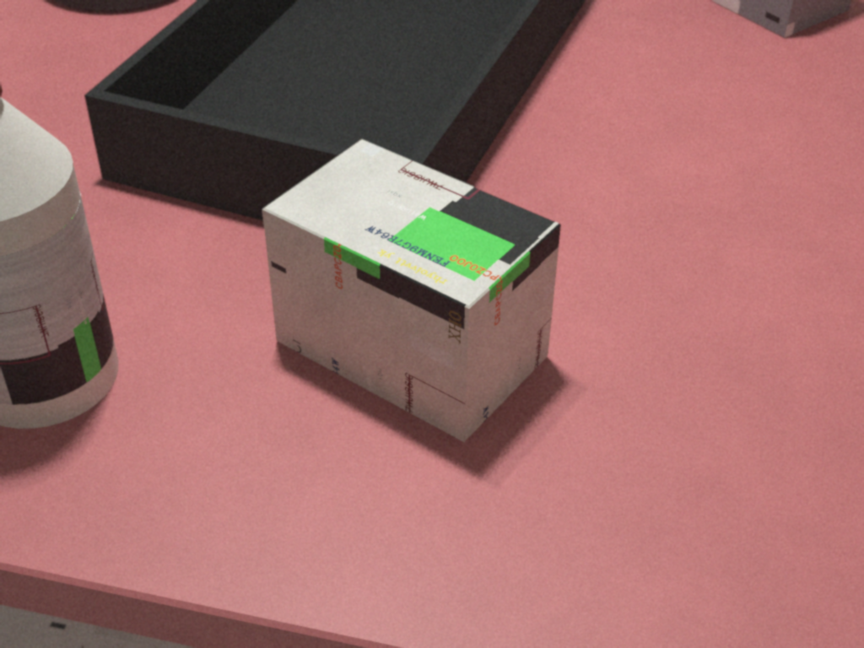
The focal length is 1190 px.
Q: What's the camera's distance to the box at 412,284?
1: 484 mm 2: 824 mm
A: 1: 484 mm
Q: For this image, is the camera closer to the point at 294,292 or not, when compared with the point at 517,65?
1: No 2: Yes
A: 2: Yes
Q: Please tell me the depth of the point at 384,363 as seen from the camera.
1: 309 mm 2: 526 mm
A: 2: 526 mm
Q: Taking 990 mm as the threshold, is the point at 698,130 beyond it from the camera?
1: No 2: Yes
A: 1: No
